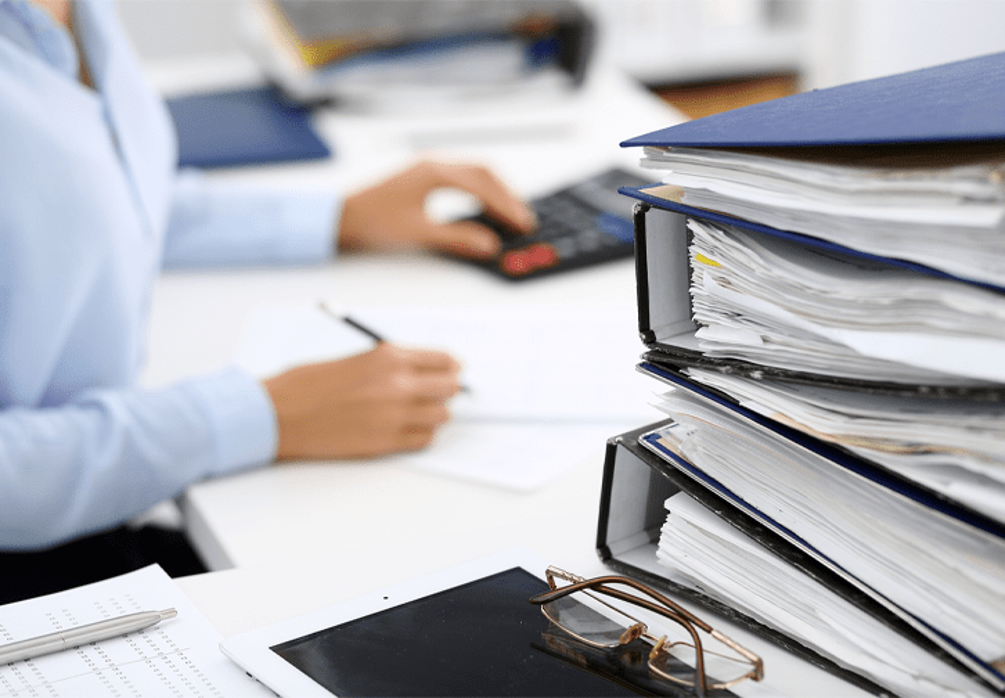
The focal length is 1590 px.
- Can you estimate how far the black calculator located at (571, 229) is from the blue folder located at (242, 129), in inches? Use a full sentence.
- The straight-line distance between the blue folder located at (242, 129) and the black calculator located at (571, 229) is 19 inches.
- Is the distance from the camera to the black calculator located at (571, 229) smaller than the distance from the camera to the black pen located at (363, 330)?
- no
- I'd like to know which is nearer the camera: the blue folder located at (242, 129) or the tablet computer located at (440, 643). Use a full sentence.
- Of the blue folder located at (242, 129) and the tablet computer located at (440, 643), the camera is closer to the tablet computer.
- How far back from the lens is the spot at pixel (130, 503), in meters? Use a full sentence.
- In this image, the depth of the spot at pixel (130, 503) is roughly 1.06 meters.
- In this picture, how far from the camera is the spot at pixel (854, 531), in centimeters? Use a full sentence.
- The distance between the lens and the spot at pixel (854, 531) is 81 centimeters.
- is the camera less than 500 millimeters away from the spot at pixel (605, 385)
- no
